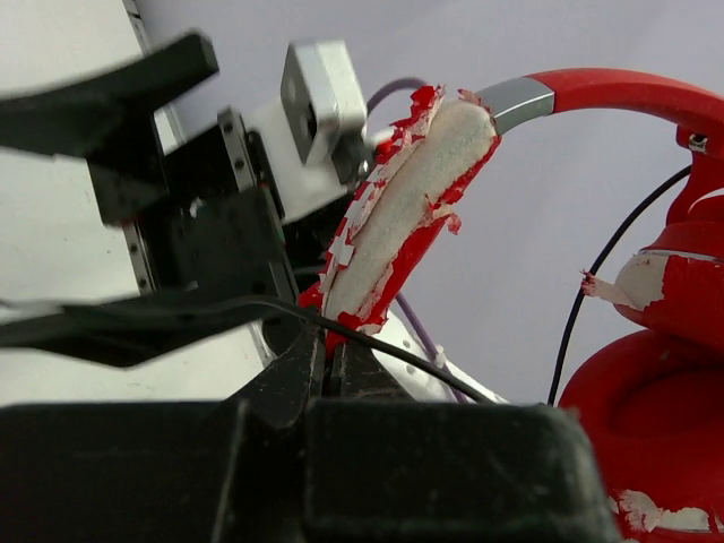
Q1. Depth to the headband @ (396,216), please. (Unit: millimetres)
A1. 109

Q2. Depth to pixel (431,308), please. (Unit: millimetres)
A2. 654

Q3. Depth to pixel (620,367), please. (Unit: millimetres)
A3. 164

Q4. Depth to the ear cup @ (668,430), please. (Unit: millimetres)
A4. 148

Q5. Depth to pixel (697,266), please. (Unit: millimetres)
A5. 136

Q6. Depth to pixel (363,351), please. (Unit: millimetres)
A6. 108

